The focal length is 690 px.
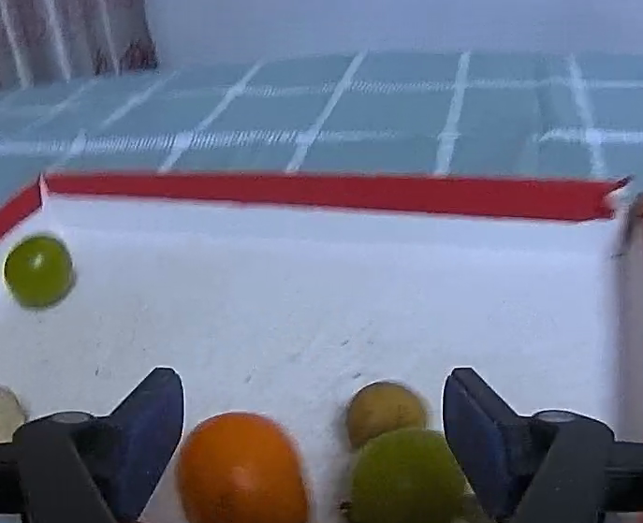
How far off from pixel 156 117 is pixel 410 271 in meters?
0.299

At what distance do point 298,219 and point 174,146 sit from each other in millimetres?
172

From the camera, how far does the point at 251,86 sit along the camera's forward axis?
551 millimetres

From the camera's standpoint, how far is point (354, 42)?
111.4cm

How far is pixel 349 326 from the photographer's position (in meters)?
0.276

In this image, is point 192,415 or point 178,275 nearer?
point 192,415

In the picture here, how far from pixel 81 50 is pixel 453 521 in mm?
1282

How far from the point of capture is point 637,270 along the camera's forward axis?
9.89 inches

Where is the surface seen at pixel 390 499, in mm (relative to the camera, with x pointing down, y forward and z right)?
(62, 175, 18)

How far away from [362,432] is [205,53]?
118.0 centimetres

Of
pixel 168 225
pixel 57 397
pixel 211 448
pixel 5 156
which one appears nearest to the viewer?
pixel 211 448

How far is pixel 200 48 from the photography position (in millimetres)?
1271

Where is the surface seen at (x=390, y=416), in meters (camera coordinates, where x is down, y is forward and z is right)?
(0.046, 0.205, 0.021)

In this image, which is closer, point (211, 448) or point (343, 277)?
point (211, 448)

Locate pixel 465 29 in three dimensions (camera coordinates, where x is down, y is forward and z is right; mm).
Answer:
(-350, 1009, 220)

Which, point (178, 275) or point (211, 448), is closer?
point (211, 448)

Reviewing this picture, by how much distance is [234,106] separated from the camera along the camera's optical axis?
0.514 metres

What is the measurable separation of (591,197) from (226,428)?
0.603 ft

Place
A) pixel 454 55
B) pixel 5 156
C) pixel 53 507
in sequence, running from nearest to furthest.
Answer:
pixel 53 507
pixel 5 156
pixel 454 55

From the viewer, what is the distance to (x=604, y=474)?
0.080 metres

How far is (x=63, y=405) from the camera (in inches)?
10.08

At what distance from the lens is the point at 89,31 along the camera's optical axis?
4.158 ft

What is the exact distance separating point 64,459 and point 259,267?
23.7 centimetres
